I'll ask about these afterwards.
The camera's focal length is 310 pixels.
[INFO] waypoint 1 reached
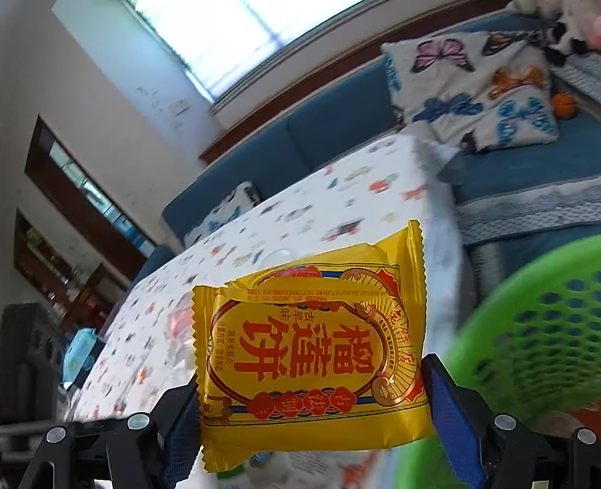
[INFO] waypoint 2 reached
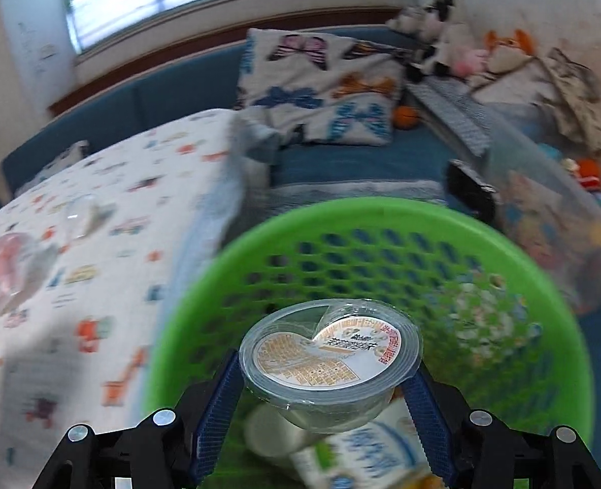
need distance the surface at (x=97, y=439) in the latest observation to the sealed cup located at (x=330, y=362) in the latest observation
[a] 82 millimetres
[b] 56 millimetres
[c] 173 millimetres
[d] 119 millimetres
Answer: a
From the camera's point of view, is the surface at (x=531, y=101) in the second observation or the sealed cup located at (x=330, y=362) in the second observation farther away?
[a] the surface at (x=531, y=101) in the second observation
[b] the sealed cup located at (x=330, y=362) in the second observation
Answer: a
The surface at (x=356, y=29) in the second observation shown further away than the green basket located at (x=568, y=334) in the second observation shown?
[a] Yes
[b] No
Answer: a
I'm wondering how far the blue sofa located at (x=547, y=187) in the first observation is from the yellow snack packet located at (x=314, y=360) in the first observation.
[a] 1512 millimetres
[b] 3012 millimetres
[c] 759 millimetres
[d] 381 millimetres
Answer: c
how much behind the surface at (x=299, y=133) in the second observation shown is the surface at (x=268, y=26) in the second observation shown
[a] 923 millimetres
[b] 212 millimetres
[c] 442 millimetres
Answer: b
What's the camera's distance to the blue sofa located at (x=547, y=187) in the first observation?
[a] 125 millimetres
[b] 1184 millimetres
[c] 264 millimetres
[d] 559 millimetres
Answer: d
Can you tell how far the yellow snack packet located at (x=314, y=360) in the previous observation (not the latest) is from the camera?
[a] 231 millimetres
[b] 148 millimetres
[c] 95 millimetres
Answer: c
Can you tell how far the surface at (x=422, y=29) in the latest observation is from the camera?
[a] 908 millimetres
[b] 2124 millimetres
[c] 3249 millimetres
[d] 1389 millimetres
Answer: a
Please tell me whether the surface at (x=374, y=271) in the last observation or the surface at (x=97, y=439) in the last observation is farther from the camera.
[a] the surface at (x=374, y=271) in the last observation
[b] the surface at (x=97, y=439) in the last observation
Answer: a
